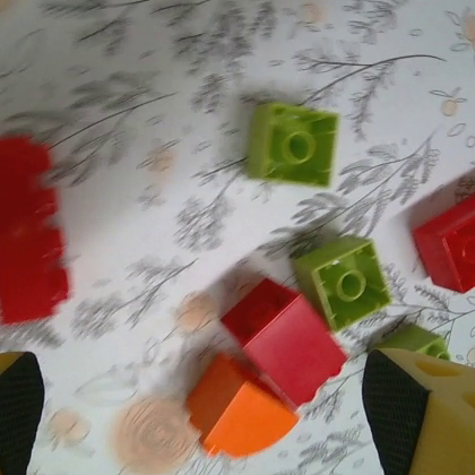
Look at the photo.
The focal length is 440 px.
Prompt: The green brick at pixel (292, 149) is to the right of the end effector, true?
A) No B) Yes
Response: B)

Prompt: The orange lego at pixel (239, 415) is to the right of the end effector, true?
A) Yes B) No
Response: A)

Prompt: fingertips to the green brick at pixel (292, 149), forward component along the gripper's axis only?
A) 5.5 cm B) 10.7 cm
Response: B)

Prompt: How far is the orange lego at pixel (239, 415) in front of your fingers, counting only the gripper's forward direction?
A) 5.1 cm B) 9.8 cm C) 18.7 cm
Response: A)

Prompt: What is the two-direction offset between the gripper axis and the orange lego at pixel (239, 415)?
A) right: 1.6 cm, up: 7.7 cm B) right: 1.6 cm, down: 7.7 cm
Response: B)

